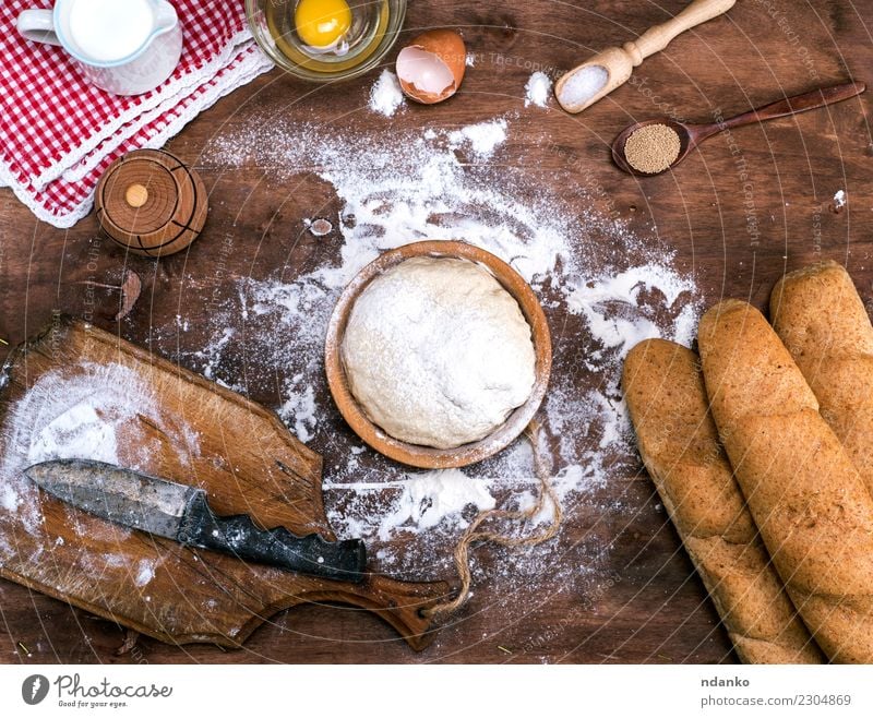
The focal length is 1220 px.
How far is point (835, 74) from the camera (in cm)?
99.7
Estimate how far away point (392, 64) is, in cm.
98.5
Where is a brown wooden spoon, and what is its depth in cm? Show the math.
Location: (737, 121)
Opposite edges: (612, 156), (865, 86)
Size in pixels = √((865 - 612)² + (156 - 86)²) = 263 px
Real size ≈ 21.2 cm
Distance from the camera = focal length × real size / size in pixels = 1220 × 21.2 / 263 = 98.3 cm
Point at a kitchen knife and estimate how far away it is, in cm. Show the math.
Location: (191, 517)
Opposite edges: (27, 468), (361, 570)
Size in pixels = √((361 - 27)² + (570 - 468)²) = 349 px
Real size ≈ 26.3 cm
Distance from the camera = focal length × real size / size in pixels = 1220 × 26.3 / 349 = 91.9 cm
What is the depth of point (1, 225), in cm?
97.6
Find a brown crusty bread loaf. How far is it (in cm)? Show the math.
Location: (709, 503)
Opposite edges: (640, 344), (779, 662)
Size in pixels = √((779 - 640)² + (662 - 344)²) = 347 px
Real size ≈ 26.5 cm
Distance from the camera = focal length × real size / size in pixels = 1220 × 26.5 / 347 = 93.2 cm
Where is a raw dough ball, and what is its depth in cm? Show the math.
Location: (438, 352)
Opposite edges: (366, 289), (510, 411)
Size in pixels = √((510 - 366)² + (411 - 289)²) = 189 px
Real size ≈ 14.2 cm
Distance from the camera = focal length × real size / size in pixels = 1220 × 14.2 / 189 = 91.7 cm
